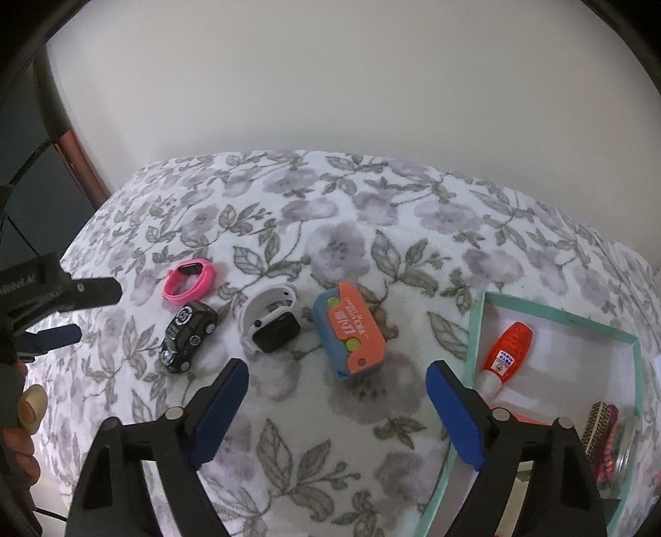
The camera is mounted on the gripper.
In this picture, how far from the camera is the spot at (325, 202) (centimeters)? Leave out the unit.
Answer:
29.2
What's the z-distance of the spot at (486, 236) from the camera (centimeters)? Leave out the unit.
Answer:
23.8
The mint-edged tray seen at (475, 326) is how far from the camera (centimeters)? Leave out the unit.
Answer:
16.8
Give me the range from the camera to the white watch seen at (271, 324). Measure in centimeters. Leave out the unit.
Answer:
17.9
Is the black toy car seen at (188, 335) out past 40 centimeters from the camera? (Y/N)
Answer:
N
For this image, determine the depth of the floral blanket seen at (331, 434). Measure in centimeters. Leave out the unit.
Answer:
16.0
